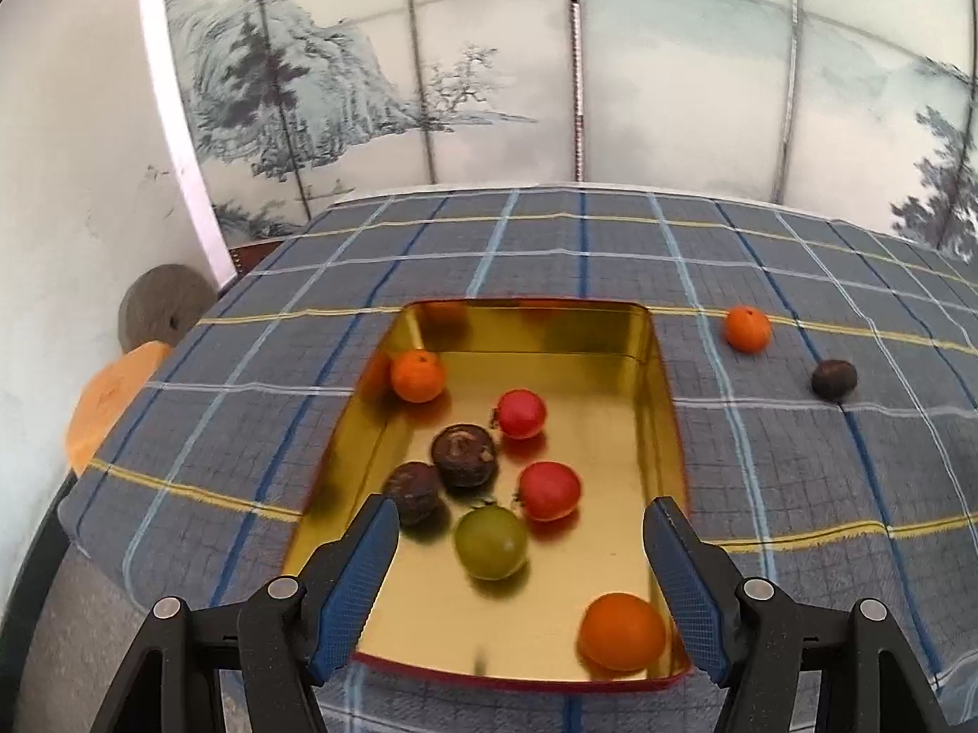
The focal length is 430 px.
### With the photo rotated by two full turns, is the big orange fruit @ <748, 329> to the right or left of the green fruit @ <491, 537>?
right

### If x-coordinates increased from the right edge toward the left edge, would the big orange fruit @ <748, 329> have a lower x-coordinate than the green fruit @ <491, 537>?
yes

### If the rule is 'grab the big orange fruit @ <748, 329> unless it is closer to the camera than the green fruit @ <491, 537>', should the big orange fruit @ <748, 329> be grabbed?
yes

